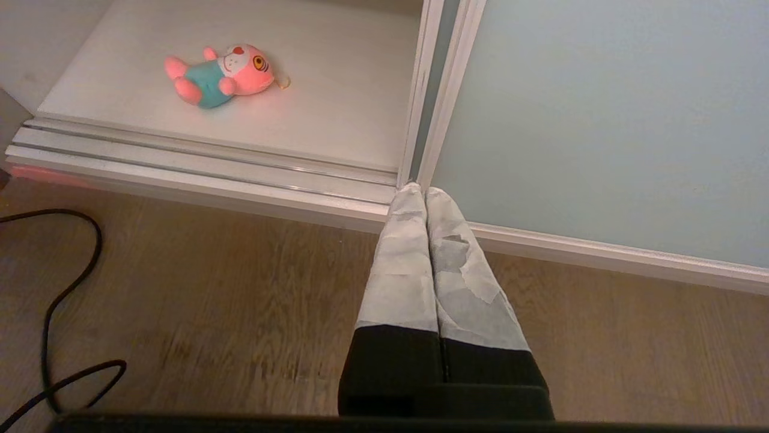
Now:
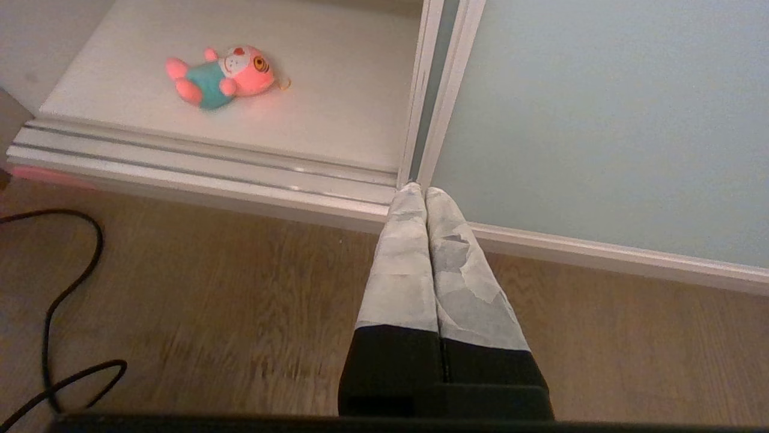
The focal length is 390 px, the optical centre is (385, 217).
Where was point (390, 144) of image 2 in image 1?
[390, 143]
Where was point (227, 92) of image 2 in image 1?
[226, 92]
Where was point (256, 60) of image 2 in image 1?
[255, 59]
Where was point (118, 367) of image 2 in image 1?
[117, 367]
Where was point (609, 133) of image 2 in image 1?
[610, 133]
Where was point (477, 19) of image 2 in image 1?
[477, 18]
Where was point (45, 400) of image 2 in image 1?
[45, 400]
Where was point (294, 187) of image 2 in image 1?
[294, 187]
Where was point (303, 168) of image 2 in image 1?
[303, 168]
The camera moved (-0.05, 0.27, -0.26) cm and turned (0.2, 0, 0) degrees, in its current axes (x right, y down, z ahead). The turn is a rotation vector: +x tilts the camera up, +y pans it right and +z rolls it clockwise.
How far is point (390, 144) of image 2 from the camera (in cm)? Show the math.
Same point in image 1: (390, 143)
Lens distortion: small
Corrected for the turn = (390, 143) rotated by (-0.2, 0, 0) degrees = (390, 144)
Parallax in x = 390 - 390 = 0 px, too small to triangulate
Depth by eye ~ 74.6 cm
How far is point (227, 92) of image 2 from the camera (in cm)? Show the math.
Same point in image 1: (226, 92)
Lens distortion: small
Corrected for the turn = (226, 92) rotated by (-0.2, 0, 0) degrees = (226, 93)
Parallax in x = 226 - 227 = -1 px, too small to triangulate
Depth by eye ~ 71.2 cm
